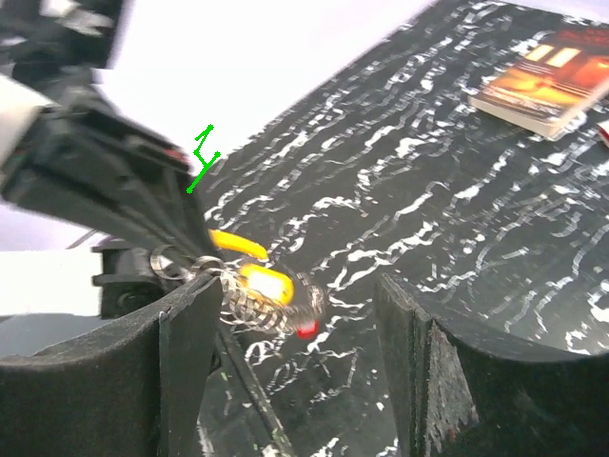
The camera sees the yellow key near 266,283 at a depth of 9.8in.
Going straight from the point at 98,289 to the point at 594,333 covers 18.9in.
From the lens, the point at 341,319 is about 17.1in away.
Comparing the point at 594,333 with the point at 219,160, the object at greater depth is the point at 219,160.
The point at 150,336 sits 3.4in from the camera.
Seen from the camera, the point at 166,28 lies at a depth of 22.5in.
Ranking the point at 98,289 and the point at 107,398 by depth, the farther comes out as the point at 98,289.
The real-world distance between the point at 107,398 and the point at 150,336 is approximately 0.9in.
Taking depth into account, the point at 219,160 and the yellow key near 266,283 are 19.6in apart.
